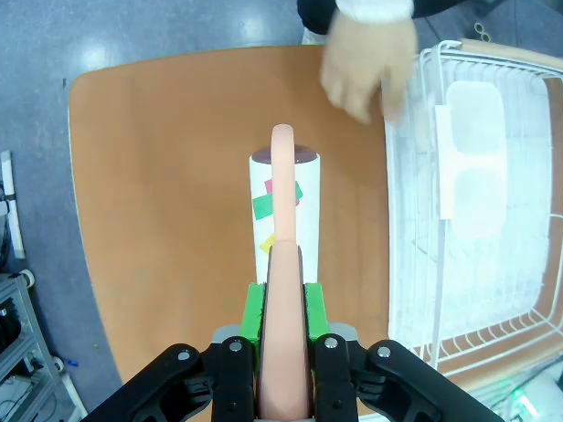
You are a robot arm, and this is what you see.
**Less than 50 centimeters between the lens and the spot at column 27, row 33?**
no

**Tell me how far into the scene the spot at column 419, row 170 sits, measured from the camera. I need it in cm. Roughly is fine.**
42 centimeters

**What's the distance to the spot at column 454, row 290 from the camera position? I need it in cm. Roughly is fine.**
46 centimeters

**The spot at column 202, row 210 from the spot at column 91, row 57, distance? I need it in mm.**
1115 millimeters

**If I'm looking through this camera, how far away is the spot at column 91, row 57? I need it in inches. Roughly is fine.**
42 inches

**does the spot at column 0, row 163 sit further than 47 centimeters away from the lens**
yes

